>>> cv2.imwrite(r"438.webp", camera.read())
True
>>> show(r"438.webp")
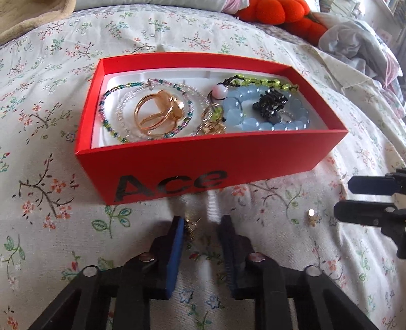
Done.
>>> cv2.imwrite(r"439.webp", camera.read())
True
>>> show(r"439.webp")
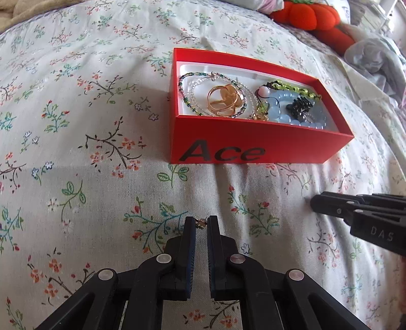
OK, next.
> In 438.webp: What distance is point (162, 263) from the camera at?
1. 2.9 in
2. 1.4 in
1.
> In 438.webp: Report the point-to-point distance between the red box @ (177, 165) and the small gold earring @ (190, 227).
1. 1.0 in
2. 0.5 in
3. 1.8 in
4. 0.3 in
3.
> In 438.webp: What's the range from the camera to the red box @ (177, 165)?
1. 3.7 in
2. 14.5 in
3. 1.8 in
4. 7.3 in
1.
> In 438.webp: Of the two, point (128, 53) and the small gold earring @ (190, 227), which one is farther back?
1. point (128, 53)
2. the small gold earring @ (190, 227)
1.
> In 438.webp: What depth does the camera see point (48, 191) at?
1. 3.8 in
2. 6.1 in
1.
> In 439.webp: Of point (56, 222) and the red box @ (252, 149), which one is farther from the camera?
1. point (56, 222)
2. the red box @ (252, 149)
2.
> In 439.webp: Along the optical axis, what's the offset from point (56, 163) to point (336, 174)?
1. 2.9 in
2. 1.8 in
1.
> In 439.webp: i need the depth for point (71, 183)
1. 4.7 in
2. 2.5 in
1.
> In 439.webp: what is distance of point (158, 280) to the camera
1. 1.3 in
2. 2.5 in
2.
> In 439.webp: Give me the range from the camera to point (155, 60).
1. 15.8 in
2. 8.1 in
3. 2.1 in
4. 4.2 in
2.
